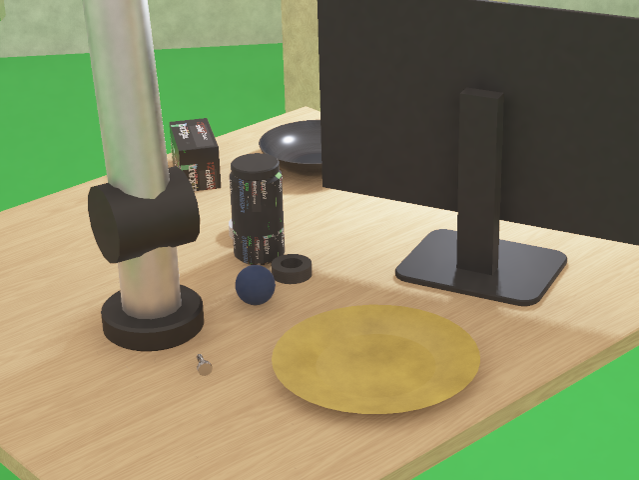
Compute the depth of the box seen at <196, 153> in camera coordinates. No need to be exact. Tell me briefly.

2.3 meters.

Depth estimate for the plate seen at <375, 359>, please. No need to be exact. Tell me briefly.

The plate seen at <375, 359> sits about 1.8 meters away.

Estimate the distance from the camera to the jar seen at <257, 208>. No need to be exact. Tell me briefly.

About 2.0 meters from the camera.

